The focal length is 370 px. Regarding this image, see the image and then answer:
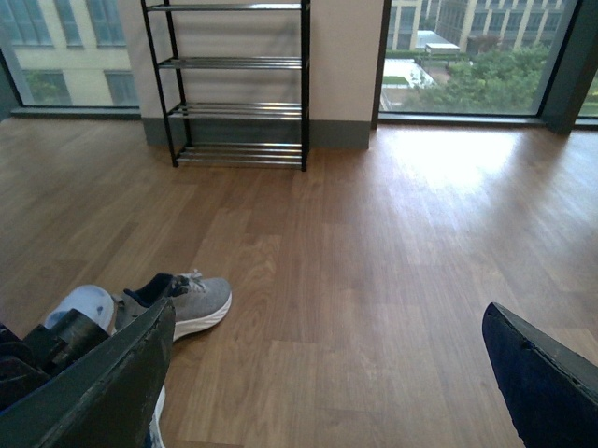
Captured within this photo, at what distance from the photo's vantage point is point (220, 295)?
2.349 ft

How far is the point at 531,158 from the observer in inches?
56.38

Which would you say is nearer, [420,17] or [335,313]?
[335,313]

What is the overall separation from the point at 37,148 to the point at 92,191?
1.773 ft

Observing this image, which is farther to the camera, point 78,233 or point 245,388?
point 78,233

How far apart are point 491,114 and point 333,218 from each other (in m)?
1.271

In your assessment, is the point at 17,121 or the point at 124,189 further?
the point at 17,121

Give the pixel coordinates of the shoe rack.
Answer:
(240, 89)

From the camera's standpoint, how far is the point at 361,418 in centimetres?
56.9

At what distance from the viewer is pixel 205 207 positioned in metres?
1.122

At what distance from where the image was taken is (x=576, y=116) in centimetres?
164.8

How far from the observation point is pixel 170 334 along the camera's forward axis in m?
0.097

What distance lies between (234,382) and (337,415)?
0.178 m

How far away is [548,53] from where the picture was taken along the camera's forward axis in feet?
5.514

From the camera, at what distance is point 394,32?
1.673 metres

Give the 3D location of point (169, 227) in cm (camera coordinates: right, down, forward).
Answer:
(-35.6, -0.3, 102.2)

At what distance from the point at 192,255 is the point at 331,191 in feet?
1.661

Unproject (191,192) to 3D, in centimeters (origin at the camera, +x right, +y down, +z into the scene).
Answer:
(-35.1, -11.6, 120.7)
